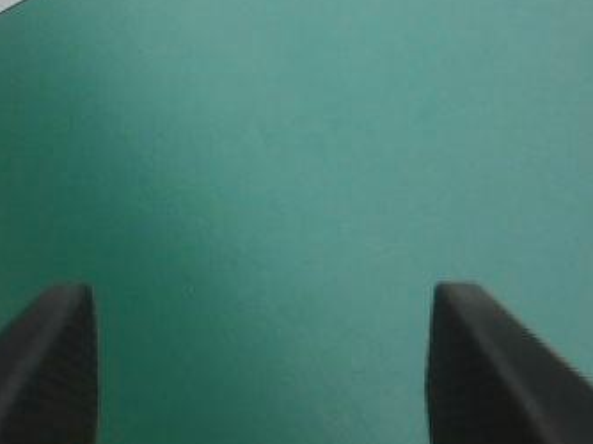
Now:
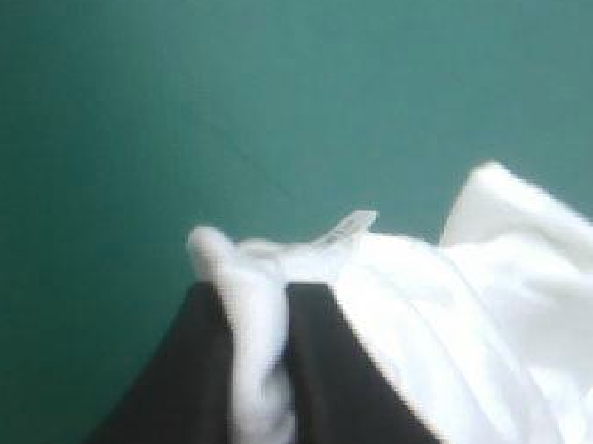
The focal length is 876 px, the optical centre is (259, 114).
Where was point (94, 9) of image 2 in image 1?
[94, 148]
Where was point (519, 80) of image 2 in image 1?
[431, 136]
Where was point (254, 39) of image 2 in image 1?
[219, 146]
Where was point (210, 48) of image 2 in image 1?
[185, 159]
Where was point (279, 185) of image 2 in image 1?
[251, 254]
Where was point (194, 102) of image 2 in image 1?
[177, 202]
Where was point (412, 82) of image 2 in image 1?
[346, 154]
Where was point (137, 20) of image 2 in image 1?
[127, 149]
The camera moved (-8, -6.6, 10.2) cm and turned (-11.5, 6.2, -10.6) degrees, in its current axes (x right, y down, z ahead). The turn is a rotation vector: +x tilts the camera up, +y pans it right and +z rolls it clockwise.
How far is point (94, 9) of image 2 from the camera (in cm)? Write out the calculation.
In image 1: (94, 148)
Lens distortion: small
With the camera's turn undone = (94, 148) rotated by (11.5, -6.2, 10.6) degrees = (3, -71)
Shift in x = 3 - 94 = -91 px
Pixels from centre = 3 - 259 = -256 px
Depth = (focal length * move right - pixels from centre * move ahead) / shift = (876 * (-8) - (-256) * 10.2) / (-91) = (-7008 - (-2611.2)) / (-91) = -4396.8 / (-91) = 48.3 cm
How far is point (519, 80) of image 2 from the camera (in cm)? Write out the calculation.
In image 1: (431, 136)
Lens distortion: small
With the camera's turn undone = (431, 136) rotated by (11.5, -6.2, 10.6) degrees = (345, -17)
Shift in x = 345 - 519 = -174 px
Pixels from centre = 345 - 259 = 86 px
Depth = (focal length * move right - pixels from centre * move ahead) / shift = (876 * (-8) - 86 * 10.2) / (-174) = (-7008 - 877.2) / (-174) = -7885.2 / (-174) = 45.3 cm
